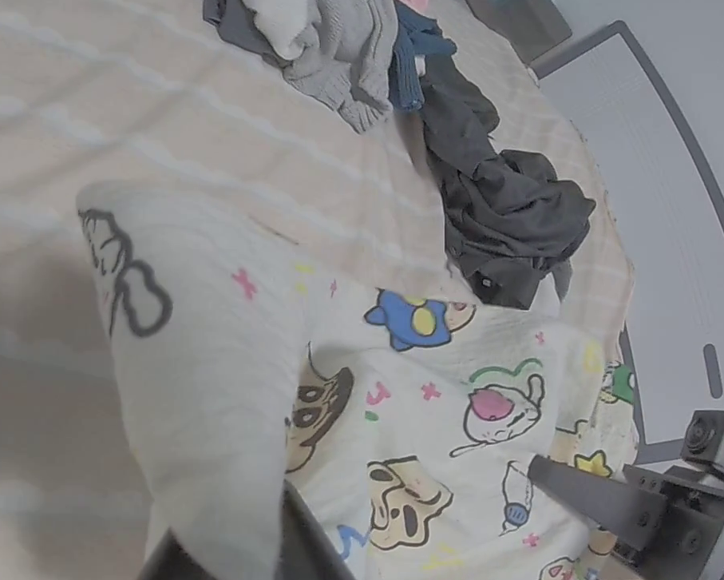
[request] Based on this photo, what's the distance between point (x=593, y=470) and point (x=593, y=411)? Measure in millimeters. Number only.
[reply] 30
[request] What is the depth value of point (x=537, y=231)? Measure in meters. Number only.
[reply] 0.491
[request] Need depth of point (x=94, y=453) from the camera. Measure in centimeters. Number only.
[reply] 17.9
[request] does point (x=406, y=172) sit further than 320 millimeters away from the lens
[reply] Yes
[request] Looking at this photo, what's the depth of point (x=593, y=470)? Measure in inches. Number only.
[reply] 7.2
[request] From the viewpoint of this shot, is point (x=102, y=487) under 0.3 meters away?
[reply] Yes
